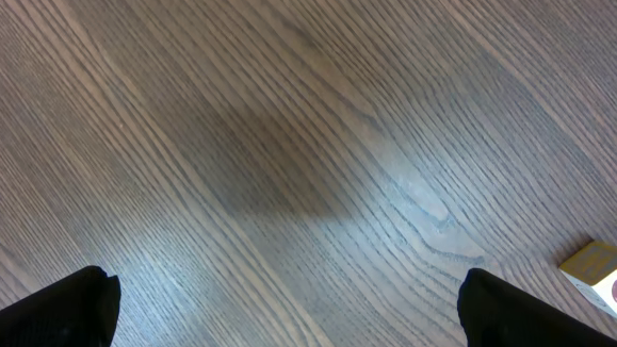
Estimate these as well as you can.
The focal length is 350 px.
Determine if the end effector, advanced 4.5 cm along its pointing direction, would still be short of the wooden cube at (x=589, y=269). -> yep
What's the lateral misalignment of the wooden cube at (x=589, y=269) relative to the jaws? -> right: 19.1 cm
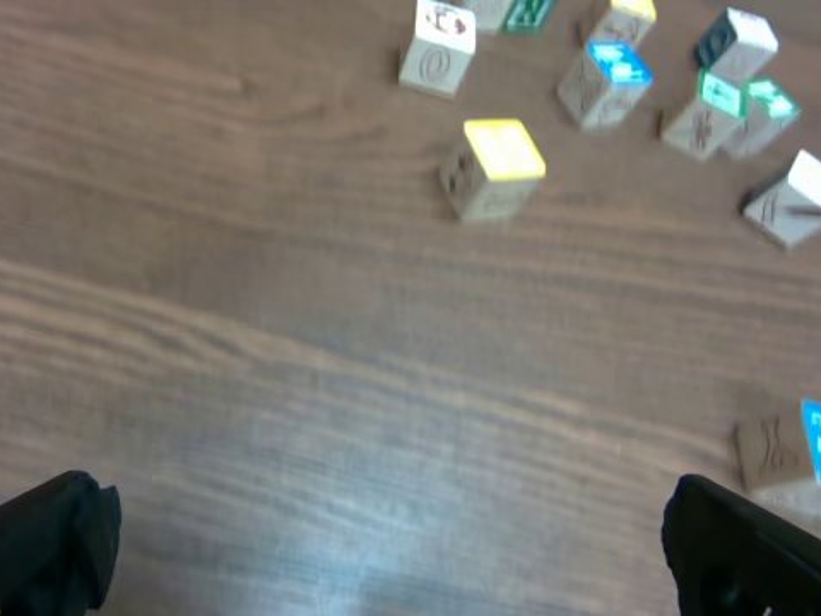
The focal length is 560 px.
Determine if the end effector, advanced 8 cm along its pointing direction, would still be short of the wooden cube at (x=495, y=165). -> yep
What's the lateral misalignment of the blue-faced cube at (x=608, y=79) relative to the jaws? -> right: 12.0 cm
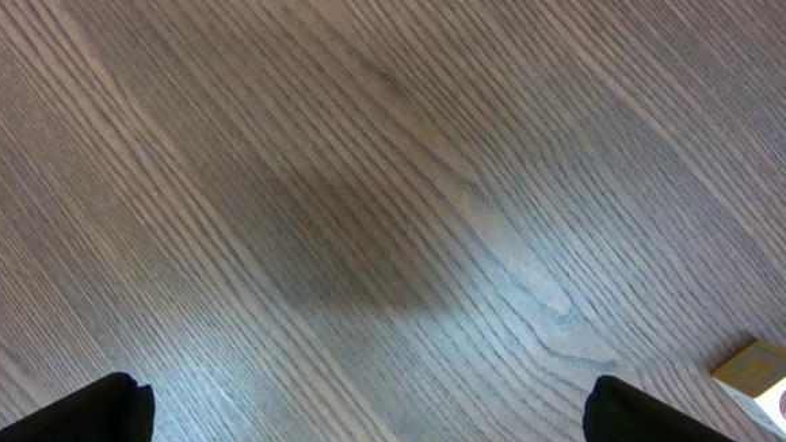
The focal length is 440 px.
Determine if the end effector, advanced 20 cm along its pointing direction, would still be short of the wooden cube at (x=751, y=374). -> nope
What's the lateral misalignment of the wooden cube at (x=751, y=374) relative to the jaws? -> right: 19.2 cm
